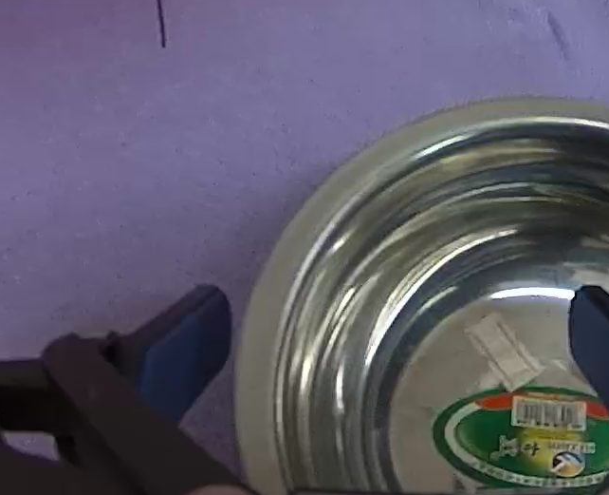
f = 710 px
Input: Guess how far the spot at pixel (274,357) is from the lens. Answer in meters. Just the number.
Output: 0.131
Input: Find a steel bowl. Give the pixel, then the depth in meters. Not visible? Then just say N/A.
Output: (549,255), 0.175 meters
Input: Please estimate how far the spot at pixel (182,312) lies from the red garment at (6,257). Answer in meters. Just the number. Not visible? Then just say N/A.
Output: N/A
